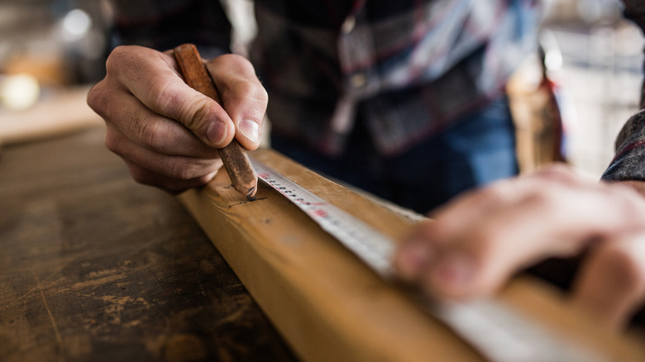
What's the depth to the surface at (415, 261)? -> 21.0 centimetres
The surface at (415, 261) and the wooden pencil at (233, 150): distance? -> 15.3 centimetres
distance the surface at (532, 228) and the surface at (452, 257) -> 2.9 centimetres
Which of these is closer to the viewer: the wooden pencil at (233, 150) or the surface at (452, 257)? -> the surface at (452, 257)
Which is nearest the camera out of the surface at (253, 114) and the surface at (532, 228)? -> the surface at (532, 228)
